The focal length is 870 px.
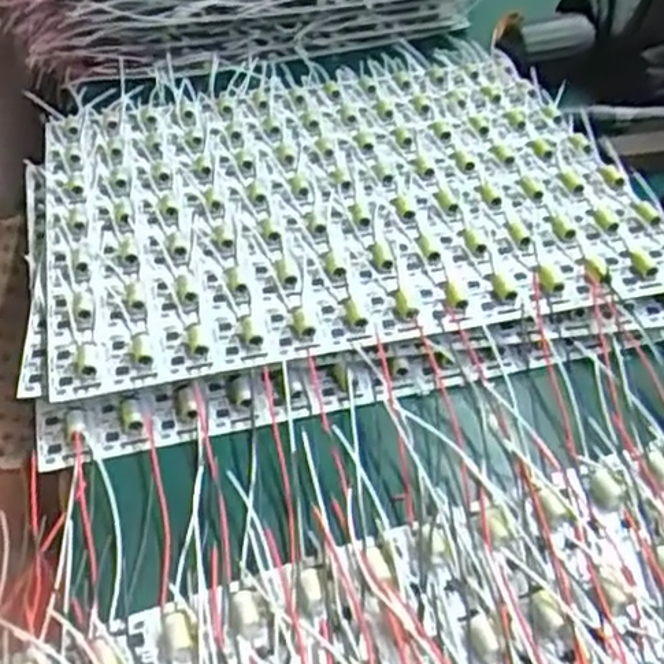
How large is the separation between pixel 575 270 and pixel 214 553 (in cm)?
20.3

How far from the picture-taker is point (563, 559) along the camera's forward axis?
11.85 inches

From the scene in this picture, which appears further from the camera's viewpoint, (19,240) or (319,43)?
(19,240)

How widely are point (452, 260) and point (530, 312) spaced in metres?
0.045

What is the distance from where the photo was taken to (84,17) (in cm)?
55.6

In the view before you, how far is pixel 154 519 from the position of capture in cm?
31.9

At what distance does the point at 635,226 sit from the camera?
0.413m

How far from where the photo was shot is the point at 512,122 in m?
0.487

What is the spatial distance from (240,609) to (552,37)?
1.350 feet

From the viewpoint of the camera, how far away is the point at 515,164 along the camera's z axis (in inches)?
17.91

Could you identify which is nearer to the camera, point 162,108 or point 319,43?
point 162,108

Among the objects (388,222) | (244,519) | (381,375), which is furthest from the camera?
(388,222)

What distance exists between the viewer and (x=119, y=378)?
1.141ft

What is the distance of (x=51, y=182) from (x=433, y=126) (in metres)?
0.211

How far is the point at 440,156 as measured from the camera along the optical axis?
1.514 feet

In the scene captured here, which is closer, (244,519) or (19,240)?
(244,519)

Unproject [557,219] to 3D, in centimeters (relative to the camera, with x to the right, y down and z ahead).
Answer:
(10.8, -5.4, 41.8)

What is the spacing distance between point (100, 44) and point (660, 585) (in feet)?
1.577

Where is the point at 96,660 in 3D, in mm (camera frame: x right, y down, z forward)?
(-73, 101, 270)

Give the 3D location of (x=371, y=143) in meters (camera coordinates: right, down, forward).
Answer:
(0.022, -0.104, 0.474)

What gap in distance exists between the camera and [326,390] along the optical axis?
365mm

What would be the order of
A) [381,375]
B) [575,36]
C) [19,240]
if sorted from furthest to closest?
[19,240]
[575,36]
[381,375]

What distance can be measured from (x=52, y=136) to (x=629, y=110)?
1.100 ft
